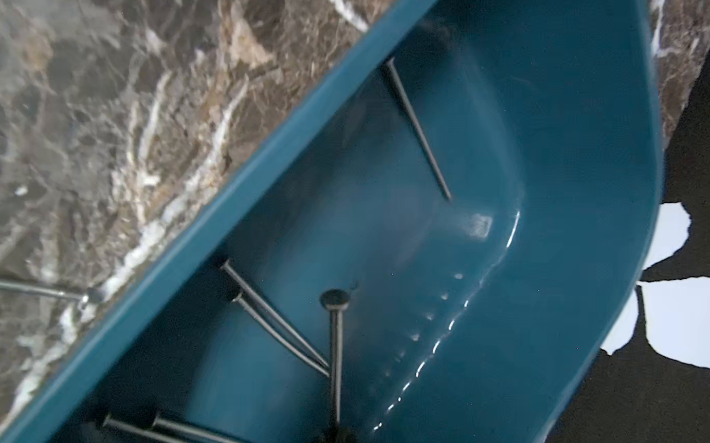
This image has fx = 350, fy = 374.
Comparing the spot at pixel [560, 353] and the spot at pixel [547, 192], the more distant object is the spot at pixel [547, 192].
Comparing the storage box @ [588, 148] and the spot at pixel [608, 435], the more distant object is the spot at pixel [608, 435].
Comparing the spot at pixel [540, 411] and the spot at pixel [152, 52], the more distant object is the spot at pixel [540, 411].
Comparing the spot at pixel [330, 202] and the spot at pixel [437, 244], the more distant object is the spot at pixel [437, 244].
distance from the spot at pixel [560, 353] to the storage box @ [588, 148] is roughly 9.1 cm
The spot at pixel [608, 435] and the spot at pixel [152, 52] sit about 41.6 cm from each other.
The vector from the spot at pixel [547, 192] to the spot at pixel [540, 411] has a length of 10.6 cm.
